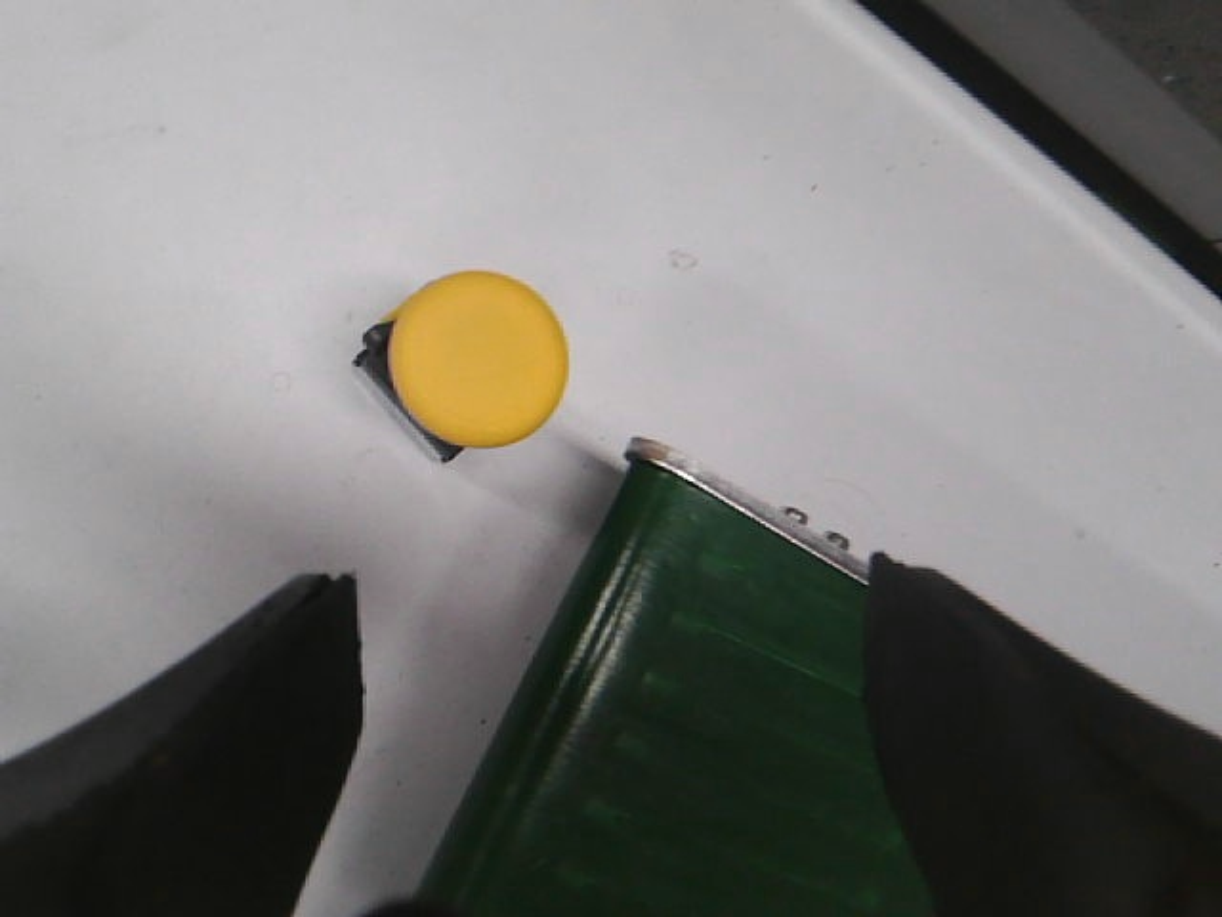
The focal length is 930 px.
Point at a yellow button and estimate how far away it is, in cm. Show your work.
Pixel: (478, 354)
Edge pixels: (388, 359), (566, 359)
Size in the image = 566 - 388 = 178 px
Actual size ~ 3.8 cm
Distance = focal length * actual size / size in the image = 930 * 3.8 / 178 = 19.9 cm
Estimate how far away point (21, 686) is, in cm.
23.4
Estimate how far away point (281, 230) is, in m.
0.26
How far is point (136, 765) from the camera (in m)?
0.07
